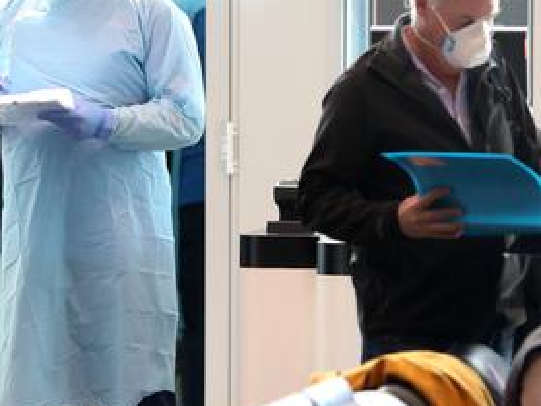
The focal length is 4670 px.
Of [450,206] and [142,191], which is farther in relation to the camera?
[142,191]

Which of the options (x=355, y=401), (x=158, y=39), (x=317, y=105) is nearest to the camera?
(x=355, y=401)

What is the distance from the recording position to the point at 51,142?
41.0 feet

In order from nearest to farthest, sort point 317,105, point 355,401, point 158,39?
1. point 355,401
2. point 158,39
3. point 317,105

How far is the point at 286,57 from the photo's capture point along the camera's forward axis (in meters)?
14.9

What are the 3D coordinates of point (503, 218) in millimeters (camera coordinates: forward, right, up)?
(9171, 457, -30)

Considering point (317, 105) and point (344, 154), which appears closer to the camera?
point (344, 154)

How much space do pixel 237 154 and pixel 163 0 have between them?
2359 millimetres

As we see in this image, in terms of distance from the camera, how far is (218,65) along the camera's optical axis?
1493 centimetres

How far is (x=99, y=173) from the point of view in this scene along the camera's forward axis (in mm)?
12497

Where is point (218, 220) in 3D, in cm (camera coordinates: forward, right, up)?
(1497, -17, -6)

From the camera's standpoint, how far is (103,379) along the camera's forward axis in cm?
1246

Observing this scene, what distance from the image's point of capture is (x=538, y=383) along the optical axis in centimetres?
902

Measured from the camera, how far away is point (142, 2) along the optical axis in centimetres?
1257

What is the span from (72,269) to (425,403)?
3.63 meters

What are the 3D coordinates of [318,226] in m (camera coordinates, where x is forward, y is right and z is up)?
(9.54, 0.10, -0.05)

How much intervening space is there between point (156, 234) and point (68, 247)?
24 cm

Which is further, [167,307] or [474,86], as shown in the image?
[167,307]

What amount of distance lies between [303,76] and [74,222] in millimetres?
2454

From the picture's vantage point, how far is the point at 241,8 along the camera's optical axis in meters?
14.9

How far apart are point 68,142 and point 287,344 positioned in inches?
68.0

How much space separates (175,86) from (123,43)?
0.20 m

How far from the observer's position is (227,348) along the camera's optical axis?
15067mm
